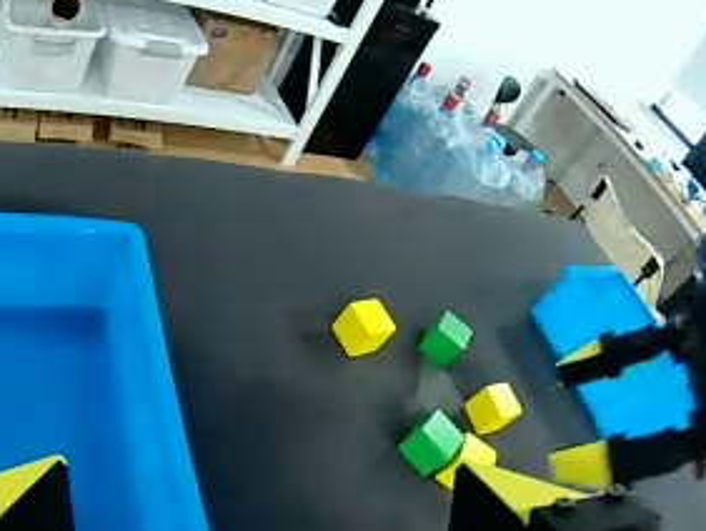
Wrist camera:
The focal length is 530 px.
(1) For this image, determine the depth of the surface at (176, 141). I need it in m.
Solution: 1.644 m.
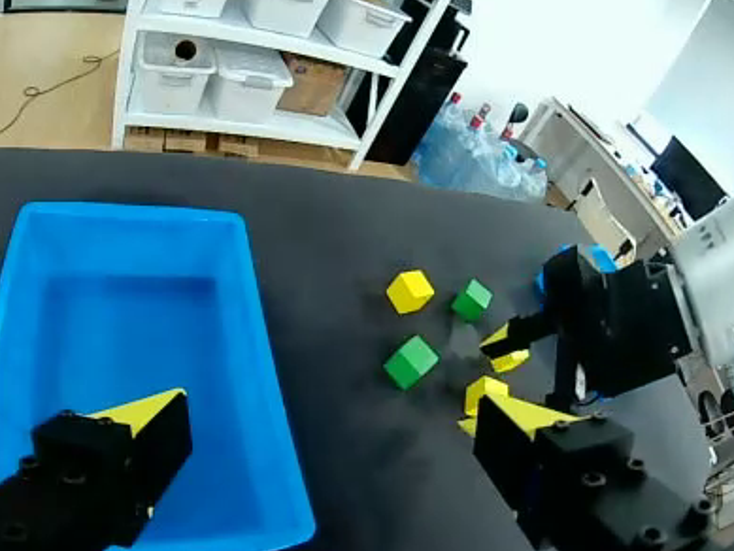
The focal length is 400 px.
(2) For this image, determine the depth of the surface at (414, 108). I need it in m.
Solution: 1.804 m.
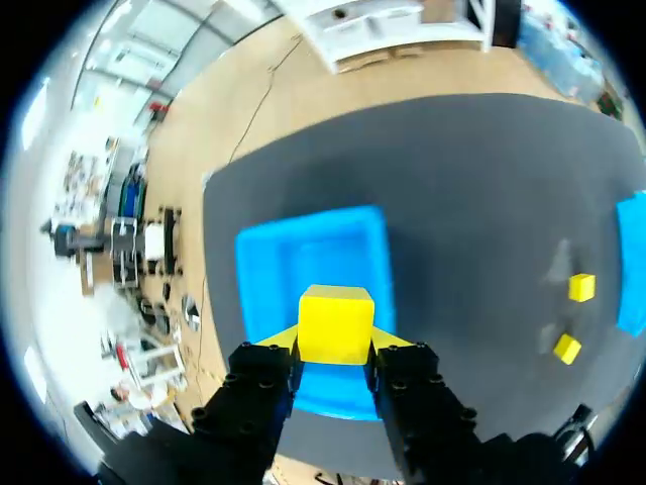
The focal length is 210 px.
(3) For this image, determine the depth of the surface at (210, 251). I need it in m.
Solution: 0.362 m.
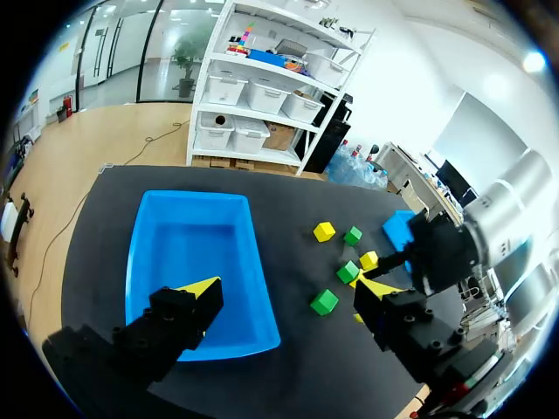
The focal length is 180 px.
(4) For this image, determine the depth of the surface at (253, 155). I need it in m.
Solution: 1.571 m.
